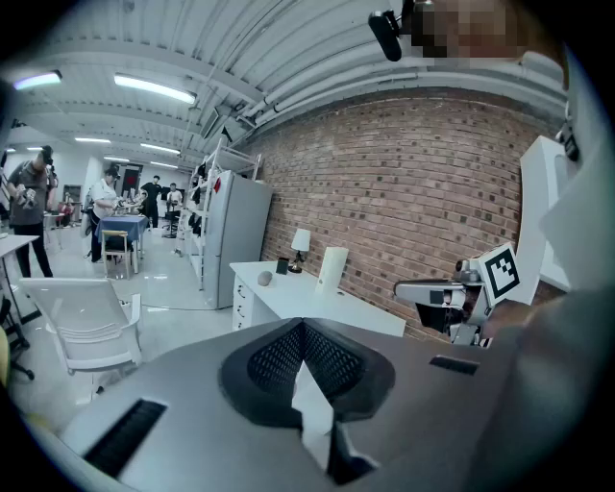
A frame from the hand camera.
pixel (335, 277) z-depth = 1.04 m
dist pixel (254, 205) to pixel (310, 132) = 1.05 m
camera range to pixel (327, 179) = 1.24 m
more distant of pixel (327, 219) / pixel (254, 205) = Pixel (254, 205)
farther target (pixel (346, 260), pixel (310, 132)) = Pixel (310, 132)
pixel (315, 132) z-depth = 1.34 m
